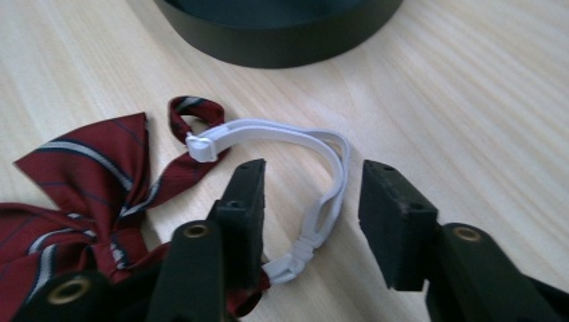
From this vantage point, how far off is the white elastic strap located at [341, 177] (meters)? 0.130
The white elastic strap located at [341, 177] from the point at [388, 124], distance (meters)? 0.035
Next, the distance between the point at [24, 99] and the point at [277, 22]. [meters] 0.142
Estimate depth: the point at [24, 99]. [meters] 0.156
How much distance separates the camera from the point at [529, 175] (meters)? 0.124
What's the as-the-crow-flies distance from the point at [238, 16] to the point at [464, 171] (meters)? 0.137
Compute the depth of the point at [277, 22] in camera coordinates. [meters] 0.155
